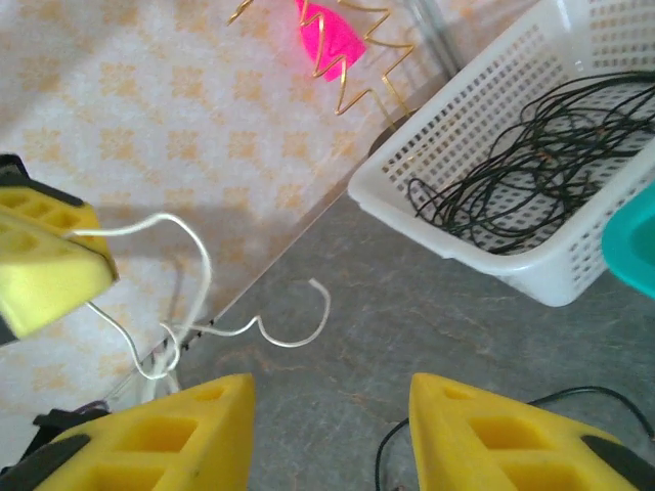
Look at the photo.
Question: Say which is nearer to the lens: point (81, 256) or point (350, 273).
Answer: Point (81, 256).

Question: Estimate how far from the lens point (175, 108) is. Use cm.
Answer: About 61.4 cm.

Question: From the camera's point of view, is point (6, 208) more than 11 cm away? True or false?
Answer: True.

